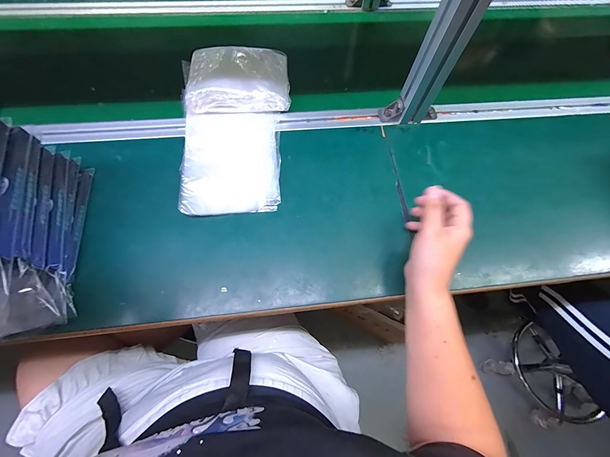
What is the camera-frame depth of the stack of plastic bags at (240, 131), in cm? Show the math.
Edges: (237, 46), (231, 214)
True size parallel to the image plane ≈ 27.7 cm
Size in pixels = √((237 − 231)² + (214 − 46)²) = 168 px
Focal length ≈ 260 px
Depth = focal length × true size / size in pixels = 260 × 27.7 / 168 = 42.9 cm
